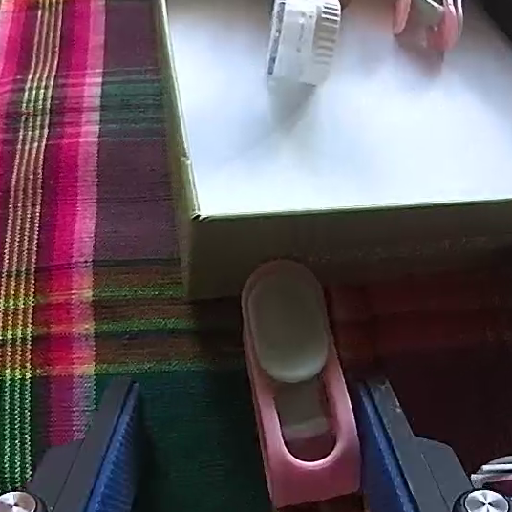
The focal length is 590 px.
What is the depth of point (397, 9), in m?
0.19
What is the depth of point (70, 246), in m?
0.14
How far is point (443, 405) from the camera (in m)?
0.13
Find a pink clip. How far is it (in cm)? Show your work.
Position in the image: (306, 427)
Opposite edges: (278, 261), (318, 500)
Size in the image = √((318 − 278)² + (500 − 261)²) = 242 px
Physical size ≈ 5.0 cm
Distance from the camera = focal length × physical size / size in the image = 590 × 5.0 / 242 = 12.2 cm
